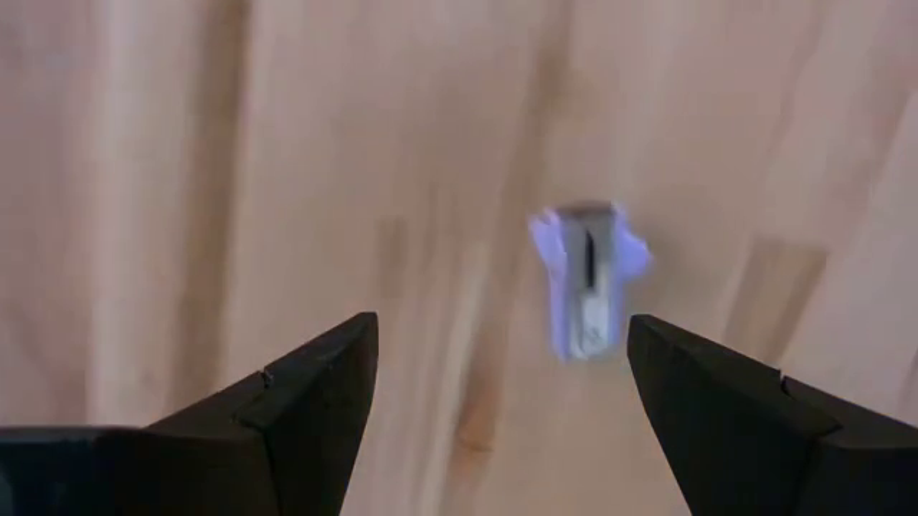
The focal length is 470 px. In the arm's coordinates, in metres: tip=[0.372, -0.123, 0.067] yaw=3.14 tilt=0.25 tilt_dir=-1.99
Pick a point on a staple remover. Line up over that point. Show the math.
Staple remover: at (588, 277)
Where the gripper would land: (475, 295)
Error right in the image ≈ 0.038 m
Error up in the image ≈ 0.008 m
Image right, in the arm's axes = (cos(yaw), sin(yaw)) = (cos(3.14), sin(3.14)) = (-1.000, 0.002)
Image up, in the arm's axes = (-sin(yaw), cos(yaw)) = (-0.002, -1.000)
Move = error right · image right + error up · image up = 0.038 · (-1.000, 0.002) + 0.008 · (-0.002, -1.000) = (-0.038, -0.008) m
Goal = tip + move = (0.372, -0.123) + (-0.038, -0.008) = (0.334, -0.131) m
Length of the move = √((-0.038)² + (-0.008)²) = 0.039 m
Lined up before the move (within 0.02 m)? 0.039 ≥ 0.02, so no
